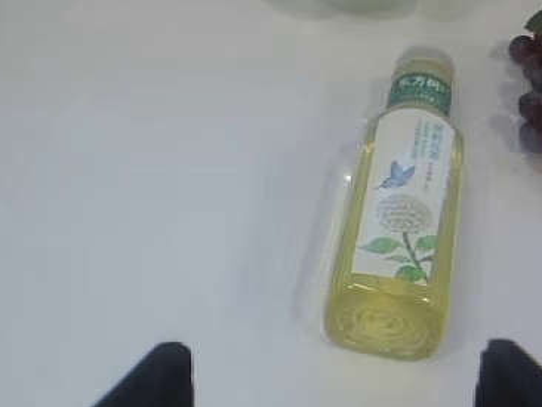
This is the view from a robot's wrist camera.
1. Sideways, where's the bottle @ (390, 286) compared to the fingertips? [cm]
Right by 2.9 cm.
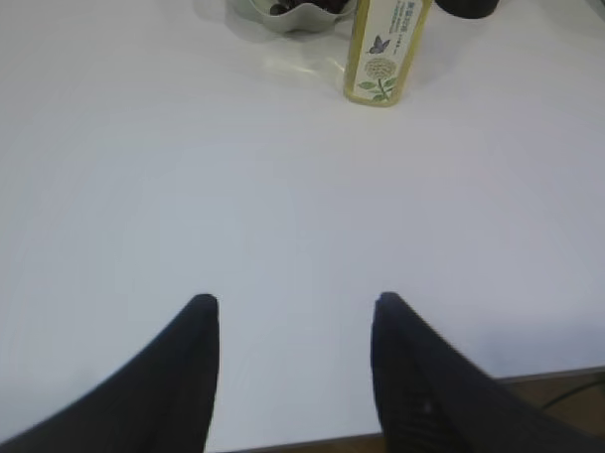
2. Sideways, where's the bottle @ (393, 5) compared to the fingertips? [cm]
Right by 7.7 cm.
